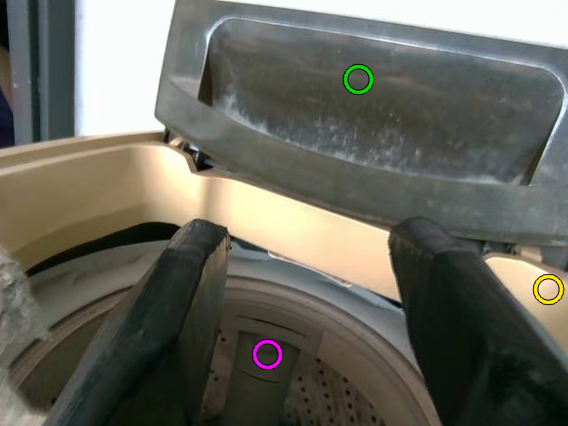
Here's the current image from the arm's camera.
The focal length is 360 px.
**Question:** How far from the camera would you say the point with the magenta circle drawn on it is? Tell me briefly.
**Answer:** Roughly 40.0 centimetres.

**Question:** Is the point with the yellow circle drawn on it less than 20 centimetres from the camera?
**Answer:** No.

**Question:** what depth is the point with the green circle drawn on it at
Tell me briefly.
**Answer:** Roughly 32.7 centimetres.

